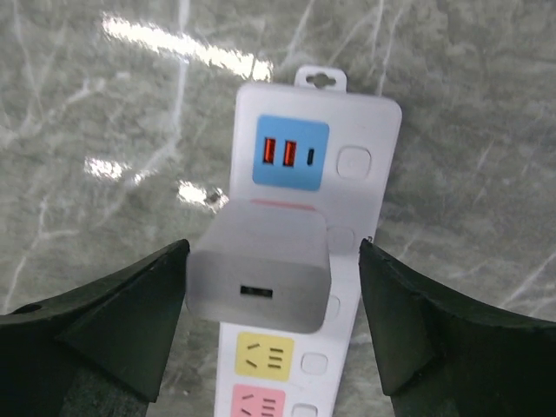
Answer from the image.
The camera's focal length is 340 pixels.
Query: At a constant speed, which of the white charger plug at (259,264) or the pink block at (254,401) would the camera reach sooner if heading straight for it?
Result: The white charger plug.
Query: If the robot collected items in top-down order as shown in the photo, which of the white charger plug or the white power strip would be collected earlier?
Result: The white charger plug.
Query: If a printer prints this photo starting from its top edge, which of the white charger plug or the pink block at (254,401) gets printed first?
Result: The white charger plug.
